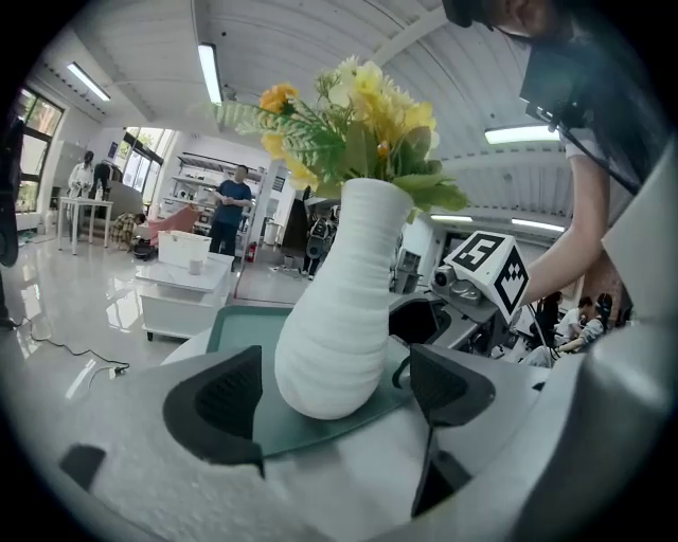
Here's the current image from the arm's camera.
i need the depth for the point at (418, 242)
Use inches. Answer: The depth is 183.7 in.
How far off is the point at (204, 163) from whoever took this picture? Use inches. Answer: 89.5 in.
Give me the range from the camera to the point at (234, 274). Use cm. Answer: Roughly 221.6 cm from the viewpoint.
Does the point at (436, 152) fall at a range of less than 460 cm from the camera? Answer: yes
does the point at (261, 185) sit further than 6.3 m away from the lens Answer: no
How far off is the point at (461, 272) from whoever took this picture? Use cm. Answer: 15.9 cm.
